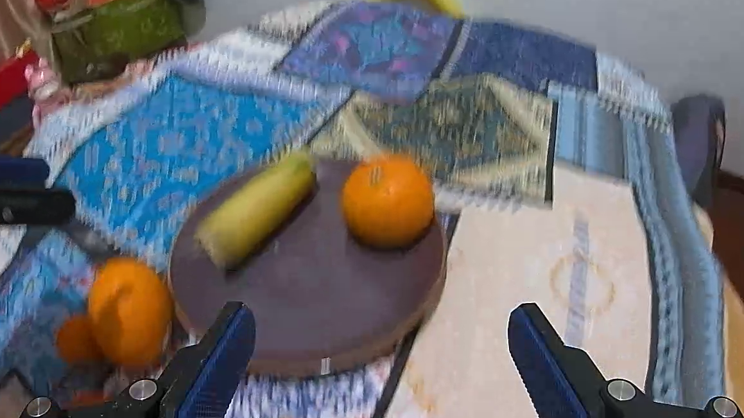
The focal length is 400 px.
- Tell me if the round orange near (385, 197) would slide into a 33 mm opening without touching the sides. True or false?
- False
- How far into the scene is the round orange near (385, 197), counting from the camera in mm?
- 255 mm
